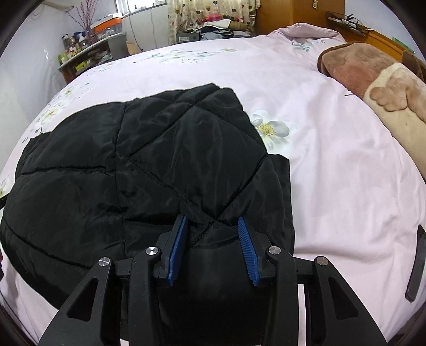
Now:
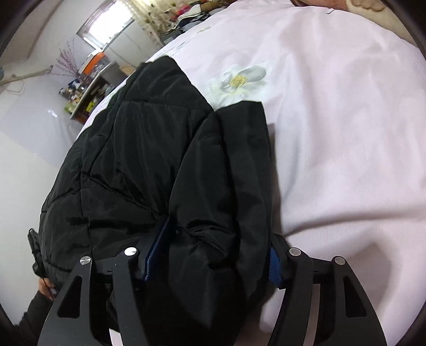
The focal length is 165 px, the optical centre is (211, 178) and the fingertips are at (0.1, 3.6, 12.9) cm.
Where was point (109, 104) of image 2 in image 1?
[164, 95]
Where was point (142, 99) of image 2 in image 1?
[218, 114]
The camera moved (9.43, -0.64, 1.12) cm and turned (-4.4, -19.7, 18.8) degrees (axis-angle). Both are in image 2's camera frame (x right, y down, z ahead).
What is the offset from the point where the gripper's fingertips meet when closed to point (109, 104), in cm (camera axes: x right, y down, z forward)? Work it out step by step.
Same point in image 1: (164, 95)
Lens distortion: too large to triangulate
Depth ≈ 14.0 cm
Right of the camera ≈ -11.1 cm
Down from the camera ≈ -8.1 cm
Offset = (right, down, depth) - fingertips = (-11.1, -8.1, 14.0) - (0.1, 3.6, 12.9) = (-11.2, -11.7, 1.1) cm
Is that point where the fingertips would close? no
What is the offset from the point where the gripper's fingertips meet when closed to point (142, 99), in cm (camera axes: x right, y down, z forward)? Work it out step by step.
Same point in image 1: (218, 114)
Lens distortion: too large to triangulate
Depth ≈ 12.5 cm
Right of the camera ≈ -6.2 cm
Down from the camera ≈ -7.1 cm
Offset = (right, down, depth) - fingertips = (-6.2, -7.1, 12.5) - (0.1, 3.6, 12.9) = (-6.3, -10.7, -0.4) cm
Is that point where the fingertips would close? no
